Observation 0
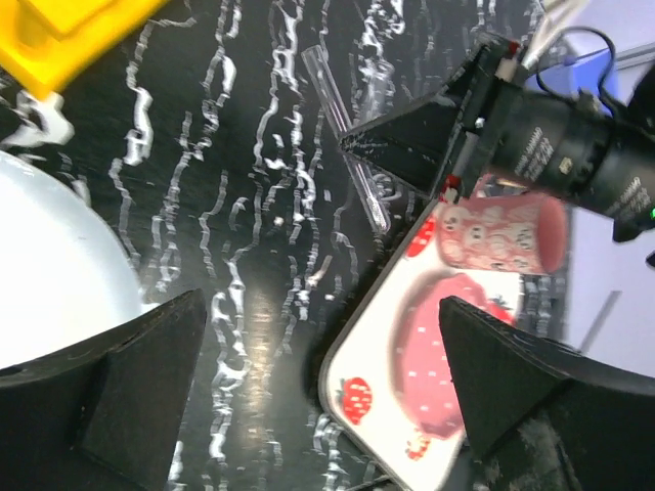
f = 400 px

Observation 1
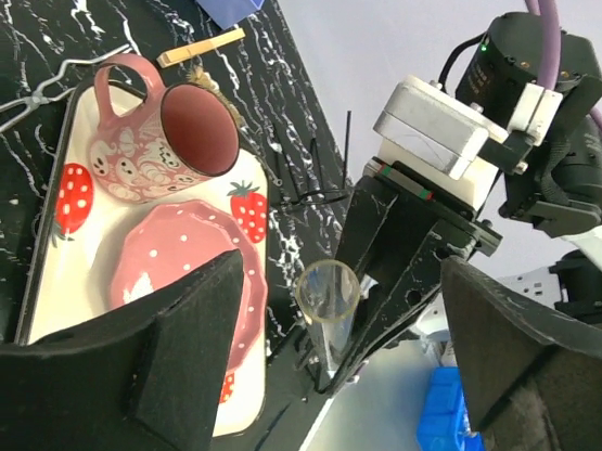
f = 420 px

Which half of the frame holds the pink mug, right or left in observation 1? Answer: Left
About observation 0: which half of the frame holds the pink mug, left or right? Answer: Right
